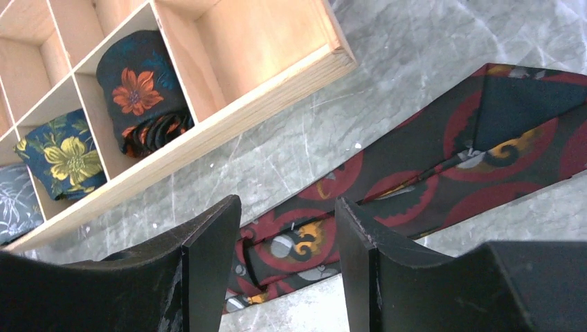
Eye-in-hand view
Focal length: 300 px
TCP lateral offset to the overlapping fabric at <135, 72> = Left 119 mm.
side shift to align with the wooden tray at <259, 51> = Left 27 mm.
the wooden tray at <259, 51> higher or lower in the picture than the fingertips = Higher.
